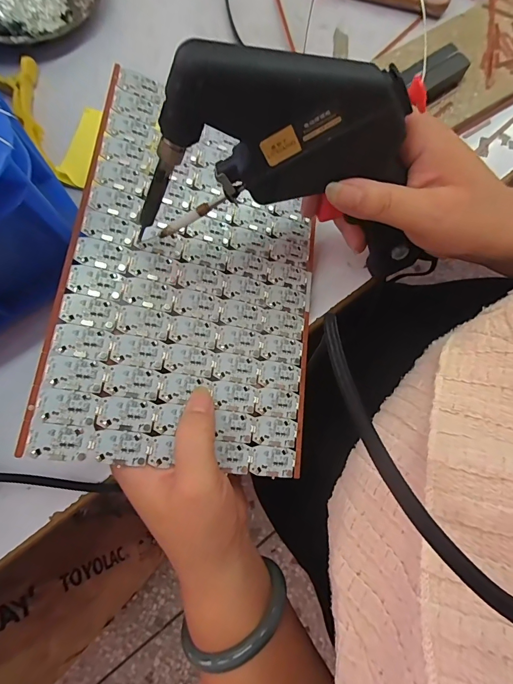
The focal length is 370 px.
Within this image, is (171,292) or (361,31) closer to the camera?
(171,292)

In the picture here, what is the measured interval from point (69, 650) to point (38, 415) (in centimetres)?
66.0

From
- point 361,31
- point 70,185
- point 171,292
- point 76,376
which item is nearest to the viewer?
point 76,376

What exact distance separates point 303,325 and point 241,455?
0.319 feet

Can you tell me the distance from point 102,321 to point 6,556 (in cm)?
16.9

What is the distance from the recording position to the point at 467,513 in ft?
0.43

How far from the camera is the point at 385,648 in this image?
14.0cm

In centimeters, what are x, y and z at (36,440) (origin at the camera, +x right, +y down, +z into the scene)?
(-11.0, 4.9, 18.6)

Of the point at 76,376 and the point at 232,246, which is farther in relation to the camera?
the point at 232,246

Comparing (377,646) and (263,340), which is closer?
(377,646)

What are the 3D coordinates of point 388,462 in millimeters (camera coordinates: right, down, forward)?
(40, 36, 111)

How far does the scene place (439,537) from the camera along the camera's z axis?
0.328 feet

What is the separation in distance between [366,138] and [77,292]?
0.17m

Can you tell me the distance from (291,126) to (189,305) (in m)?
0.11

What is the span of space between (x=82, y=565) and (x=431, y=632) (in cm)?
71.7

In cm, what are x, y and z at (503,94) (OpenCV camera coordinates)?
(21.0, -21.0, 31.6)

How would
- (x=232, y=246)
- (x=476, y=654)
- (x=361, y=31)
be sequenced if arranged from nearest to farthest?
(x=476, y=654), (x=232, y=246), (x=361, y=31)

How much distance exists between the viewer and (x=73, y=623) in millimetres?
621

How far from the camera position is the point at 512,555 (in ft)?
0.40

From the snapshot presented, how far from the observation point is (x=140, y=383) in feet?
0.69

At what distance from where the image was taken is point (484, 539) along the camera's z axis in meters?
0.13

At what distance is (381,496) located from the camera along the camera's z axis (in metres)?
0.16

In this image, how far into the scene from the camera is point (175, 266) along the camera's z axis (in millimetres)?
235
